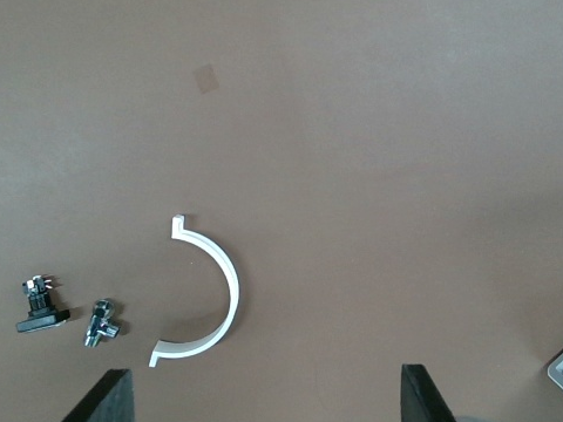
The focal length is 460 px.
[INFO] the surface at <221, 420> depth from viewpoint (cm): 61
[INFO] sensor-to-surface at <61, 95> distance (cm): 55
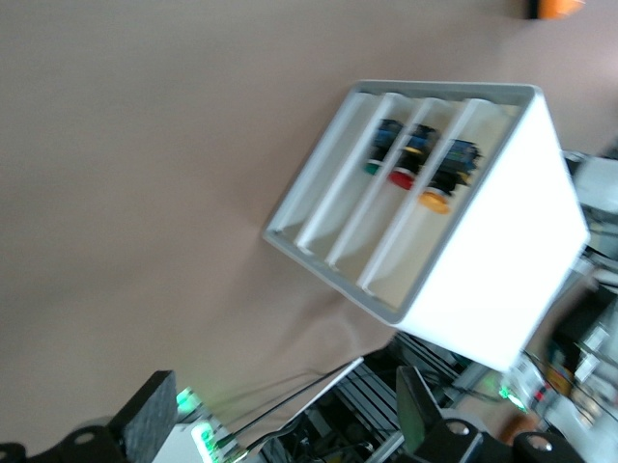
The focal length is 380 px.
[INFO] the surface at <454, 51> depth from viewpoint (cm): 68
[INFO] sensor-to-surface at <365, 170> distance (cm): 53
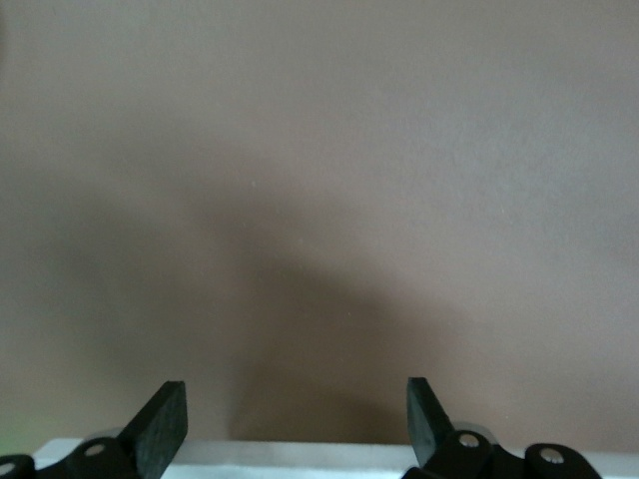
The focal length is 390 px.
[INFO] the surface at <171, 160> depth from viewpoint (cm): 34
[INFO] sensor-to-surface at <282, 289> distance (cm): 35
